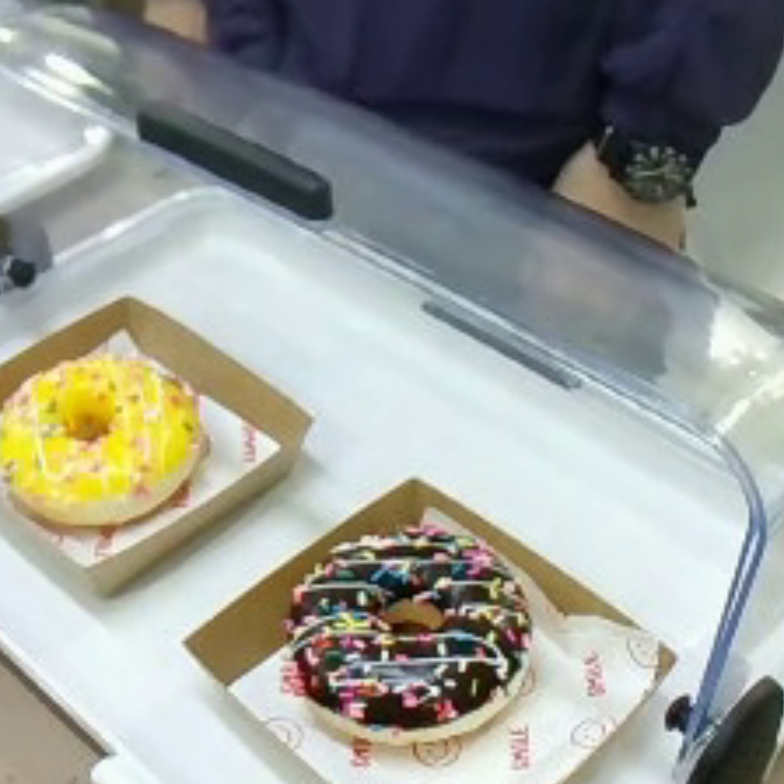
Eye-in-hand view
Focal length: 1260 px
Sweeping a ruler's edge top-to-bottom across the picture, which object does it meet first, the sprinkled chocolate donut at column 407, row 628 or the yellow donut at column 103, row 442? the yellow donut
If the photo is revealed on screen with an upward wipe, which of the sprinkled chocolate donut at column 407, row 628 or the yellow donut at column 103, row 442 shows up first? the sprinkled chocolate donut
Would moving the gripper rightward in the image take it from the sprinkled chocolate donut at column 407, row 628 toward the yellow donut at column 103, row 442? no
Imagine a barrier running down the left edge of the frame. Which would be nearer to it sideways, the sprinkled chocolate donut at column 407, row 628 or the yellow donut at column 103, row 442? the yellow donut
